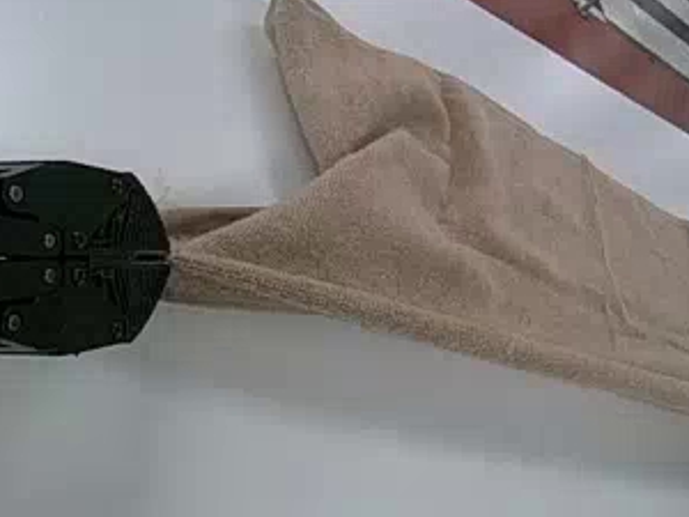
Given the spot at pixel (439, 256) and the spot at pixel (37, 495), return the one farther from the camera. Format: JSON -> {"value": "spot at pixel (439, 256)"}
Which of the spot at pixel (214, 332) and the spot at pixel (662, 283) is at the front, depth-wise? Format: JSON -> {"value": "spot at pixel (214, 332)"}
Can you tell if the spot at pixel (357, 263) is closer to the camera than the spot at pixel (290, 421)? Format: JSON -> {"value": false}
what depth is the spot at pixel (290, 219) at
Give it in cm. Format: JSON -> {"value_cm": 26.0}
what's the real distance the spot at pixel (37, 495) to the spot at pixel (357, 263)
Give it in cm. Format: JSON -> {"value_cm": 17.9}
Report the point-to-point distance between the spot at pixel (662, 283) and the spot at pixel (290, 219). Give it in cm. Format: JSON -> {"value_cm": 39.3}
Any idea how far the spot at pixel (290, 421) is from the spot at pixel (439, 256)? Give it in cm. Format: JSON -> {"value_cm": 13.9}
